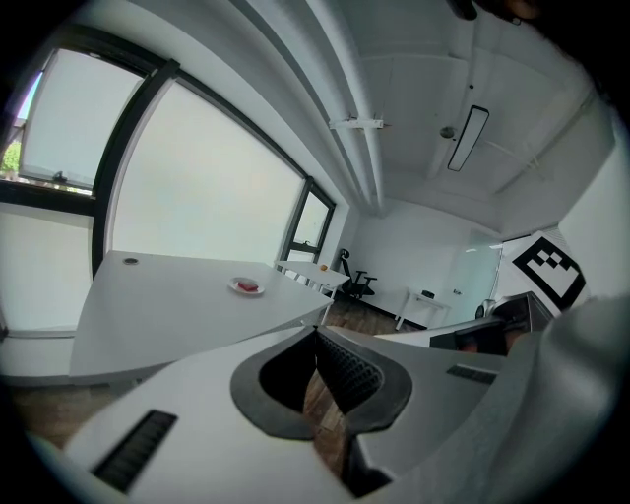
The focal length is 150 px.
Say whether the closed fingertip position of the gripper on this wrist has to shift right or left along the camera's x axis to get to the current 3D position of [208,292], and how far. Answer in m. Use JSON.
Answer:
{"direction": "left", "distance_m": 0.357}

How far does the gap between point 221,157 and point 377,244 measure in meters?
2.702

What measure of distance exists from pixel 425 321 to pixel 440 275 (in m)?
0.842

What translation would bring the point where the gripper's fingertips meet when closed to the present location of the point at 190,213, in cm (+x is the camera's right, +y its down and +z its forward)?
(-65.0, -25.6, 51.0)

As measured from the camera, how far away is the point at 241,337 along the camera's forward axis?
0.286 metres

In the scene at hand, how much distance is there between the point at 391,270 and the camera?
2.567 meters

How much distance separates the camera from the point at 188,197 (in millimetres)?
591

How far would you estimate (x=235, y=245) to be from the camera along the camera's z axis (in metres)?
0.864

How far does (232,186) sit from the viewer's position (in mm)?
750

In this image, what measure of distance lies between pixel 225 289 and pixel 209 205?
0.511m

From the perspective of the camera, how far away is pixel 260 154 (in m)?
0.802

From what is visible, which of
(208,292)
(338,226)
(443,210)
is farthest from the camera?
(443,210)

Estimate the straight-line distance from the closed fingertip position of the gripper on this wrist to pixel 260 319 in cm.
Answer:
34.0

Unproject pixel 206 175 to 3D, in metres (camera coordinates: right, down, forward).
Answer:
(-0.570, -0.402, 0.623)

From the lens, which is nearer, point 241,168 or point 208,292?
point 208,292

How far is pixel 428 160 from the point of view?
104.3 cm

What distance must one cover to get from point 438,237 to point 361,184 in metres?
1.839

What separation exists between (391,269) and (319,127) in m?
2.499

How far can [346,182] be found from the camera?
144.2 centimetres

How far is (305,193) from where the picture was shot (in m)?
1.158

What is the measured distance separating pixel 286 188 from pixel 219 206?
0.496m

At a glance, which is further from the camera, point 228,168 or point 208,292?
point 228,168

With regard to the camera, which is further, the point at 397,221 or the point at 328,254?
the point at 397,221

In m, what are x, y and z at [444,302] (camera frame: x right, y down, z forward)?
(2.257, 0.882, 2.045)

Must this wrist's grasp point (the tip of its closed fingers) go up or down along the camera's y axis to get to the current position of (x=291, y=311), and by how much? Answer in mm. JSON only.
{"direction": "down", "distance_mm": 145}

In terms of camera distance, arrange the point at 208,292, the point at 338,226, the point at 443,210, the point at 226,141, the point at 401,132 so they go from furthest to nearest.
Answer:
the point at 443,210
the point at 338,226
the point at 401,132
the point at 226,141
the point at 208,292

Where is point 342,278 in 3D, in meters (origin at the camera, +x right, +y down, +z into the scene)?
(0.231, 0.223, 1.262)
